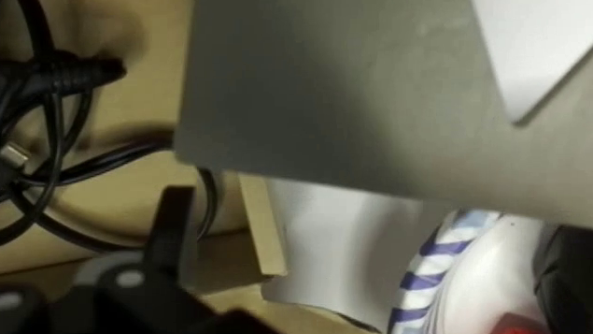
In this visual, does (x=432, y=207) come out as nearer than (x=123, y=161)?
No

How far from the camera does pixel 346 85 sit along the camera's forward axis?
0.129 metres

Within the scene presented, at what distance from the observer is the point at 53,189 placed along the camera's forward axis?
23.8 cm

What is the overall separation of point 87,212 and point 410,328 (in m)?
0.129

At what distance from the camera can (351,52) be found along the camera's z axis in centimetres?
12.7

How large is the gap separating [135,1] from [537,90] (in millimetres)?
160

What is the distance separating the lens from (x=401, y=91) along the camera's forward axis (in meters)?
0.129

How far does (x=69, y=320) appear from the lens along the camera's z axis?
0.365 ft

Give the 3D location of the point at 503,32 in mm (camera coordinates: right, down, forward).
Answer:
(37, -24, 126)

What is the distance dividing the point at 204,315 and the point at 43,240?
187 millimetres

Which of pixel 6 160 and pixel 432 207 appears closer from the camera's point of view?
pixel 6 160

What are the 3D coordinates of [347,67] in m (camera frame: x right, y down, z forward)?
(0.009, -0.018, 0.128)

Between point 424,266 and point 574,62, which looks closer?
point 574,62

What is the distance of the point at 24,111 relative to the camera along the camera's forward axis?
238 millimetres

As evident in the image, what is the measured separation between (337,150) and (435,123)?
19 millimetres

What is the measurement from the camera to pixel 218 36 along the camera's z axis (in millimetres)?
127

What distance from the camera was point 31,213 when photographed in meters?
0.241
